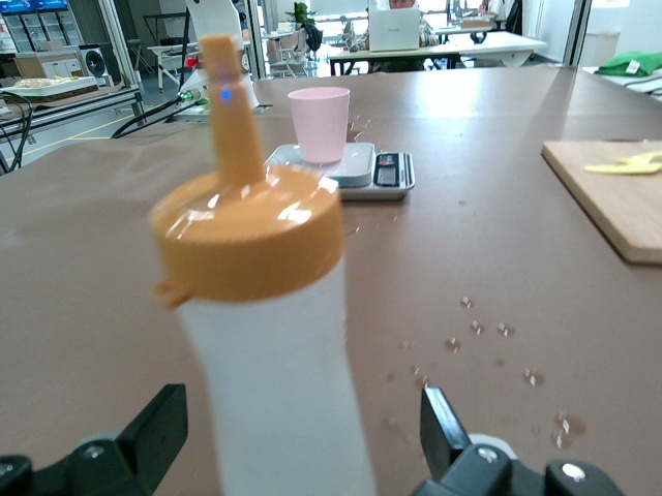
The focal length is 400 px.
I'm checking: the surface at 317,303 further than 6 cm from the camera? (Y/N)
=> Y
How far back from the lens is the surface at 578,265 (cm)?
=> 35.1
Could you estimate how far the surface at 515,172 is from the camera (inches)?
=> 21.9
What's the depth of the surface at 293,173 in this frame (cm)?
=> 11.3
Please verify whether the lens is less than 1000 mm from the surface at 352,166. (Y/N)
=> Y
